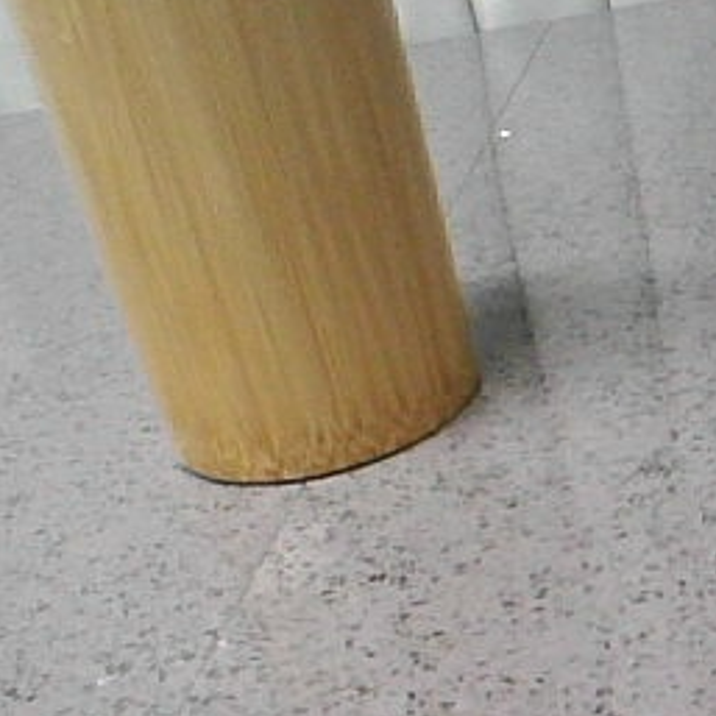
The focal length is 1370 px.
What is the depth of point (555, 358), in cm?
35.7
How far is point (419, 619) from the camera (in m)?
0.265
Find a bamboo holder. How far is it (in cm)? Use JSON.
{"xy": [224, 65], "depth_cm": 27.4}
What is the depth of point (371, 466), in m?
0.324
